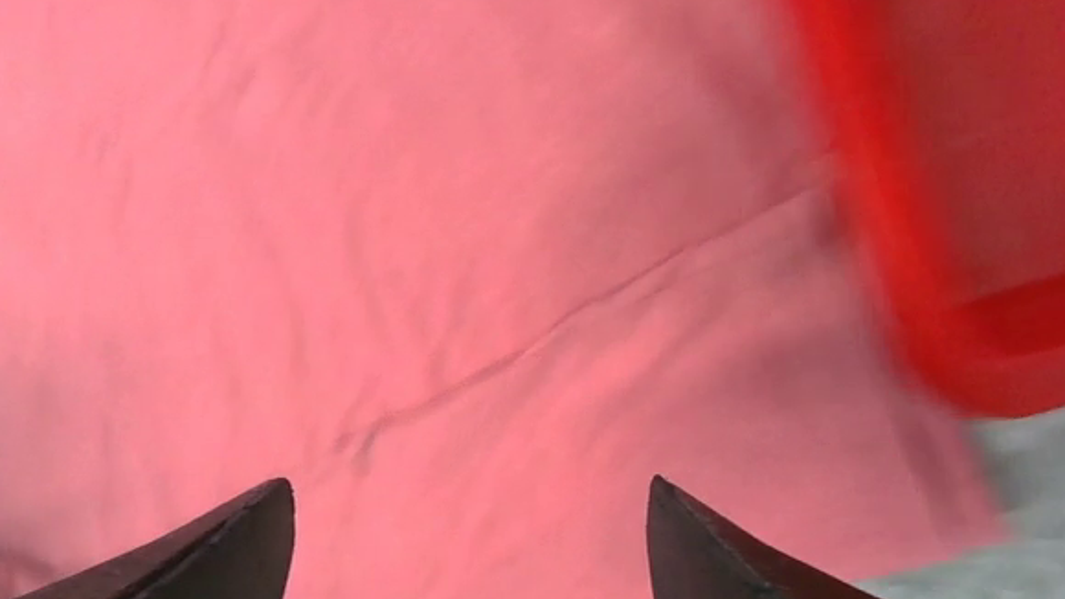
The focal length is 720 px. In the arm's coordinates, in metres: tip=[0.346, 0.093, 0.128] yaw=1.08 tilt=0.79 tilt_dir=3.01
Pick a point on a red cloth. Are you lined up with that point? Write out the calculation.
Red cloth: pixel (467, 252)
Spot straight below the gripper: (589, 415)
Offset right in the image ~ -0.046 m
Offset up in the image ~ 0.057 m
Image right, in the arm's axes = (cos(yaw), sin(yaw)) = (cos(1.08), sin(1.08)) = (0.471, 0.882)
Image up, in the arm's axes = (-sin(yaw), cos(yaw)) = (-0.882, 0.471)
Move = offset right * image right + offset up * image up = -0.046 * (0.471, 0.882) + 0.057 * (-0.882, 0.471) = (-0.072, -0.014) m
Target = tip + move = (0.346, 0.093) + (-0.072, -0.014) = (0.274, 0.079) m
Length of the move = sqrt((-0.072)**2 + (-0.014)**2) = 0.073 m
Lined up (within 0.02 m)? 0.073 >= 0.02, so no
